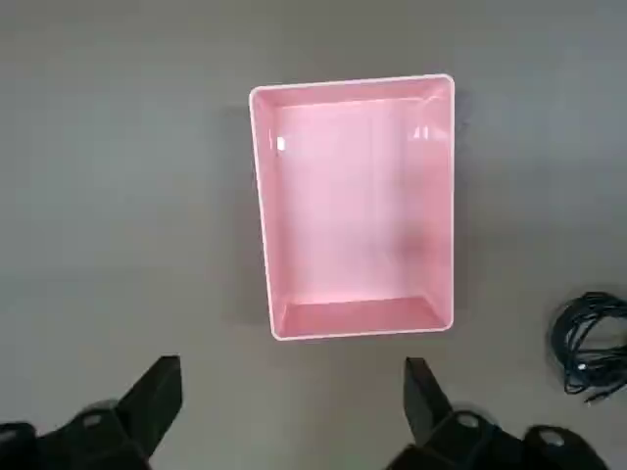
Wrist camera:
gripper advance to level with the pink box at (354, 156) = 42 centimeters
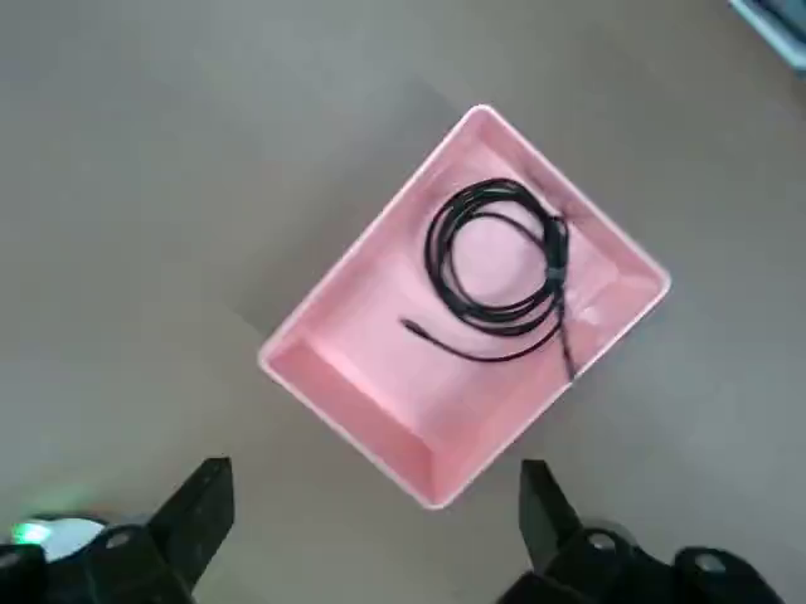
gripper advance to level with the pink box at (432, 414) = 42 centimeters
